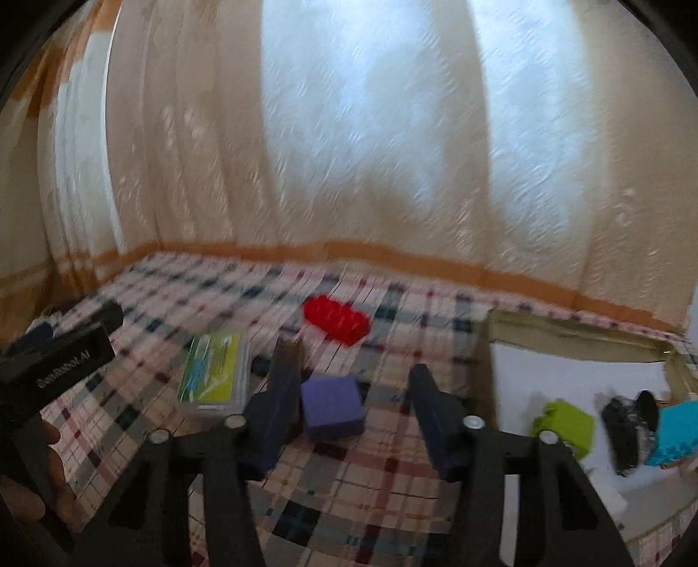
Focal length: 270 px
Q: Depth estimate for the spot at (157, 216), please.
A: approx. 413 mm
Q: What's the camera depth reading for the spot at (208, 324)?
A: approx. 264 mm
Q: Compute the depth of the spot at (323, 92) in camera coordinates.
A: approx. 253 mm
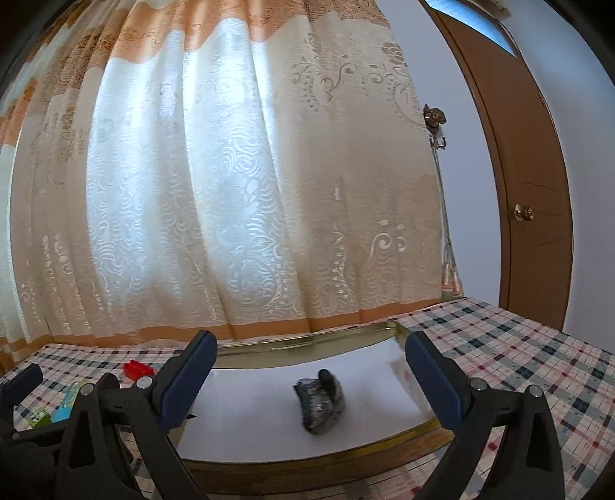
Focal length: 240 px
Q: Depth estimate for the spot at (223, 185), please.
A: approx. 366 mm
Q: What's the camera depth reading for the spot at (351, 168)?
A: approx. 387 mm
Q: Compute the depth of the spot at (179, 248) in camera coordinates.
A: approx. 364 mm
